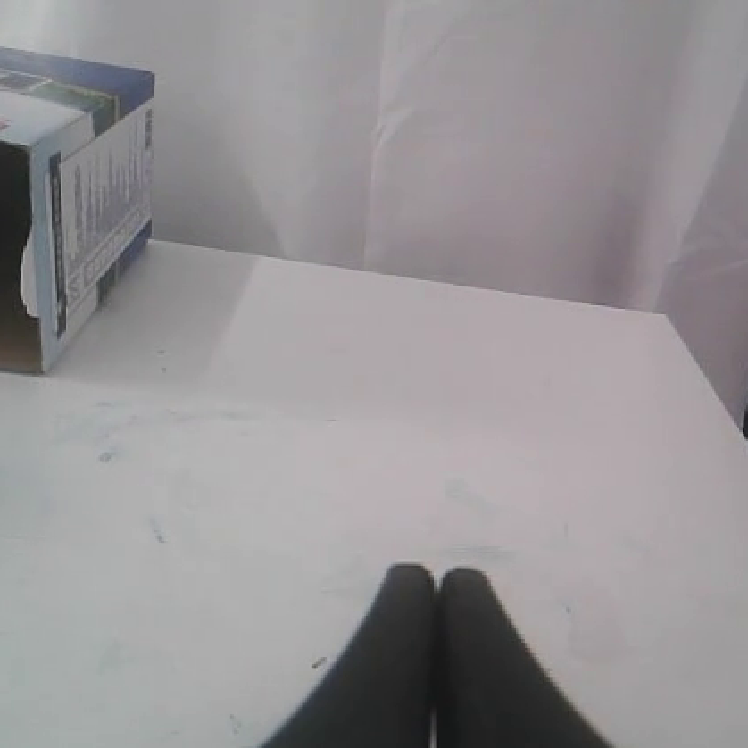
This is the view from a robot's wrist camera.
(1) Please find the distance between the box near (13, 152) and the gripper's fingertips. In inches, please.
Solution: About 16.4 in
